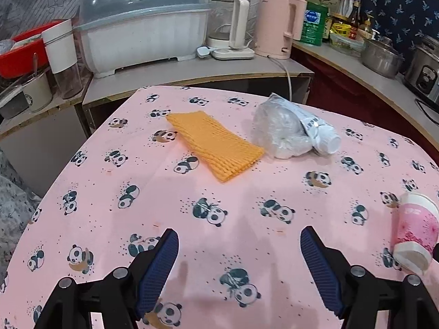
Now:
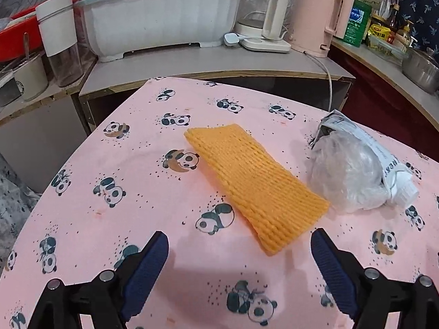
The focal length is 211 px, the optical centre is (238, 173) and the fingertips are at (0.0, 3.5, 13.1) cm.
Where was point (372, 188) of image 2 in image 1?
[295, 137]
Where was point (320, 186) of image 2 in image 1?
[258, 140]
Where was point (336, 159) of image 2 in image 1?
[265, 120]
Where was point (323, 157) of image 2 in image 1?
[258, 122]
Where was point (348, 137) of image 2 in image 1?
[271, 105]
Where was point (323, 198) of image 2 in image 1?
[257, 146]
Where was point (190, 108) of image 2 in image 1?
[170, 105]
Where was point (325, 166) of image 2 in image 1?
[259, 127]
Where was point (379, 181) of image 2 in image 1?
[301, 132]
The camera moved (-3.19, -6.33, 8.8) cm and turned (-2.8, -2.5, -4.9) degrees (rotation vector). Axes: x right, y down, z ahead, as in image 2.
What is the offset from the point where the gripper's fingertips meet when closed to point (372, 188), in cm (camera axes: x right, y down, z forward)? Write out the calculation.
Same point in image 1: (295, 137)
Lens distortion: too large to triangulate
Estimated depth ≈ 15.6 cm
Right of the camera ≈ 11.7 cm
Down from the camera ≈ 1.3 cm
From the fingertips = (right, down, depth) - fingertips = (11.7, 1.3, 15.6) - (0.0, 3.5, 13.1) = (11.7, -2.2, 2.5) cm
Is that point where the fingertips would close? no
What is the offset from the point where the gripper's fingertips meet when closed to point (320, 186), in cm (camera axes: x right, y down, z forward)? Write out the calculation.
Same point in image 1: (258, 140)
Lens distortion: small
With the camera's turn undone = (258, 140) rotated by (2.8, 2.5, 4.9) degrees = (271, 131)
Parallax in y = 131 - 186 = -55 px
Pixels from centre = 131 - 173 = -42 px
Depth = (focal length * move down - pixels from centre * move ahead) / parallax = (211 * (-6.33) - (-42) * 8.8) / (-55) = (-1335.63 - (-369.6)) / (-55) = -966.03 / (-55) = 17.6 cm
Right of the camera ≈ 7.3 cm
Down from the camera ≈ 1.2 cm
From the fingertips = (right, down, depth) - fingertips = (7.3, 1.2, 17.6) - (0.0, 3.5, 13.1) = (7.3, -2.3, 4.5) cm
Is that point where the fingertips would close? no
